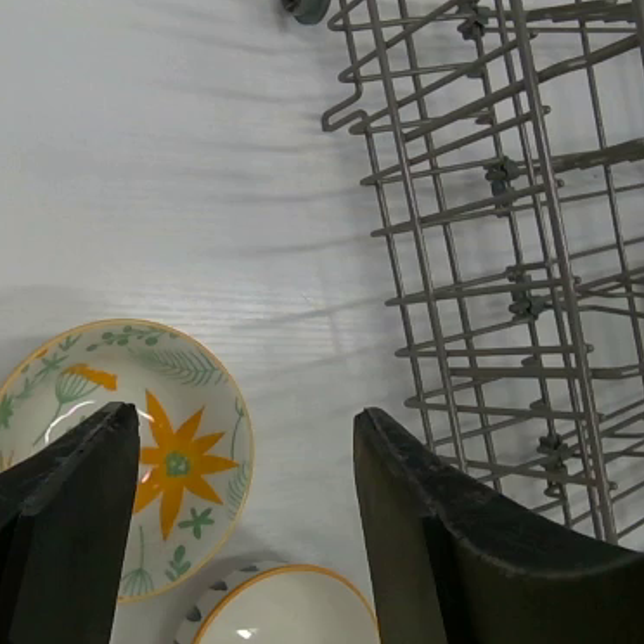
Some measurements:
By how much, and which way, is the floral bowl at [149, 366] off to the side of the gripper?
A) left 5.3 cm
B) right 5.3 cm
A
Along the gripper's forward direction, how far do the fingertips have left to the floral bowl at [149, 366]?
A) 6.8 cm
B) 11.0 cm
B
